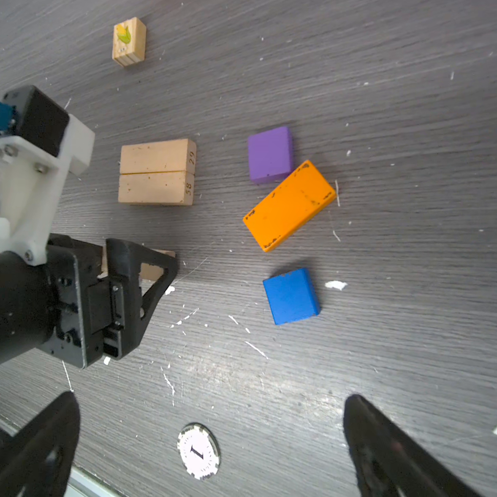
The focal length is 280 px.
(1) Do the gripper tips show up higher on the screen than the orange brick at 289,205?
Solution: No
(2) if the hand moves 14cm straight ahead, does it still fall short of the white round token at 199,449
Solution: No
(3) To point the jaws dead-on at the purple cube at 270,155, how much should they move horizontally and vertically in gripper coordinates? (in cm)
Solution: Right: 4.4cm / up: 5.2cm
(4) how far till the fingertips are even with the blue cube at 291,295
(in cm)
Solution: 9.1cm
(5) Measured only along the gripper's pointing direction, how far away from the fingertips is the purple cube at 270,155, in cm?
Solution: 14.0cm
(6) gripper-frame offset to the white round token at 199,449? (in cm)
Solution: Left: 0.8cm / down: 15.6cm / forward: 7.6cm
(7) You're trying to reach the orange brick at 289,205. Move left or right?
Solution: Right
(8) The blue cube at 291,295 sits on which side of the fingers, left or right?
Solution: Right
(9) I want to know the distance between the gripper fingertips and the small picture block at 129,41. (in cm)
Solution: 29.5cm
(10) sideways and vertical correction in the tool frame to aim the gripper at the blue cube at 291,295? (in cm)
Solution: Right: 5.5cm / down: 2.4cm
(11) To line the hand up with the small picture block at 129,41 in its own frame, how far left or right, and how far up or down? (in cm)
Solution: Left: 7.2cm / up: 12.8cm
